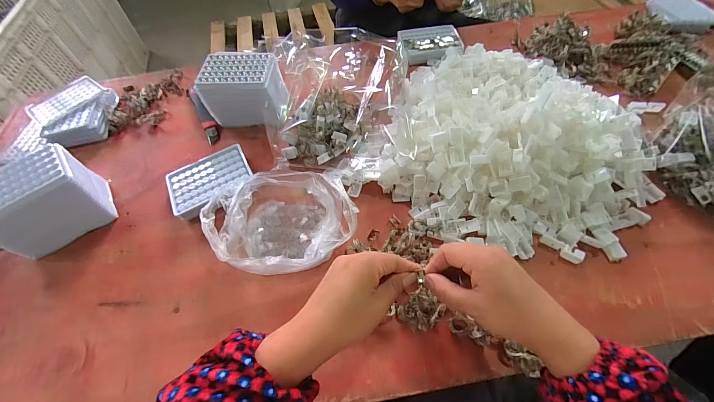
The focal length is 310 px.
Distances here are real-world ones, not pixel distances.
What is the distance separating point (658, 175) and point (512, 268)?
41.2cm

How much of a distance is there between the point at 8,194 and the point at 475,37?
2.952ft

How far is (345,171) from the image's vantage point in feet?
1.710

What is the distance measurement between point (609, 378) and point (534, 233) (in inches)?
9.83

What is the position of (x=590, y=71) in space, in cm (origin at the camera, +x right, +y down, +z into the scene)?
(47.0, -26.1, 62.6)

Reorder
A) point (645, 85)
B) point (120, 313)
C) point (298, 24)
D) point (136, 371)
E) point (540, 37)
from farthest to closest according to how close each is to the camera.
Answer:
point (298, 24) > point (540, 37) > point (645, 85) > point (120, 313) > point (136, 371)

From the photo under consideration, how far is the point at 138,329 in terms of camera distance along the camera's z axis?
0.414 metres

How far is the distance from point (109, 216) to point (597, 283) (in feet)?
2.409

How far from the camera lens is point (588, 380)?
0.773 ft

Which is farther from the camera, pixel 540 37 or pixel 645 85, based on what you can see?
pixel 540 37

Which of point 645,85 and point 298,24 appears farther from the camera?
point 298,24

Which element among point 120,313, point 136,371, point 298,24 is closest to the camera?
point 136,371

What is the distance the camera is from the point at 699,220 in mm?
455

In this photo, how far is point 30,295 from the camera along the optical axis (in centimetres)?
44.9

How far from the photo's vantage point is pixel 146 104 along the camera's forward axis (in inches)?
25.60

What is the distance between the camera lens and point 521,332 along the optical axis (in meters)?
0.261

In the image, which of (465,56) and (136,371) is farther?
(465,56)

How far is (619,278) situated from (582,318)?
0.270ft

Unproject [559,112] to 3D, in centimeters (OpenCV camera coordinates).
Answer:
(30.3, -13.2, 46.5)

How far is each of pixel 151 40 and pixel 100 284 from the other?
186.4 centimetres

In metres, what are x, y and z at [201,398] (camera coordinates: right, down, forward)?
(-0.117, 0.148, 0.234)

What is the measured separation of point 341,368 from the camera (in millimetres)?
375

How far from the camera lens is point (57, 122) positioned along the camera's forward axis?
1.964 ft
